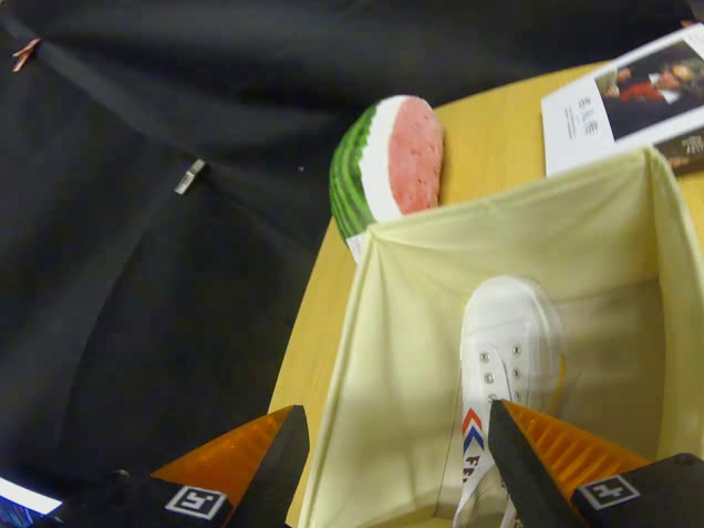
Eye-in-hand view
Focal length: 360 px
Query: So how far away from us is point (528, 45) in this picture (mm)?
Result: Its depth is about 481 mm.
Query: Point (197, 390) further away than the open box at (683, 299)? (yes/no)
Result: yes
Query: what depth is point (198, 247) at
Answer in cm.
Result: 90.6 cm.
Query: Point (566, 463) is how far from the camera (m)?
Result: 0.078 m, roughly.
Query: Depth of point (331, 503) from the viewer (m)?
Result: Estimated at 0.188 m.
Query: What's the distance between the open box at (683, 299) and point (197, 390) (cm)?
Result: Best guess: 98.2 cm.
